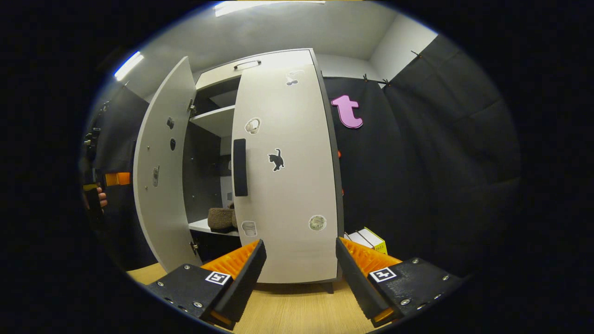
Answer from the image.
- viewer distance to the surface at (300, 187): 14 inches
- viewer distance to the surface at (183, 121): 16 inches
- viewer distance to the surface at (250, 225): 13 inches
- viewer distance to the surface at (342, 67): 47 inches
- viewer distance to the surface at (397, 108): 31 inches
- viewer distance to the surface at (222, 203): 27 inches
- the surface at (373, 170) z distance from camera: 32 inches
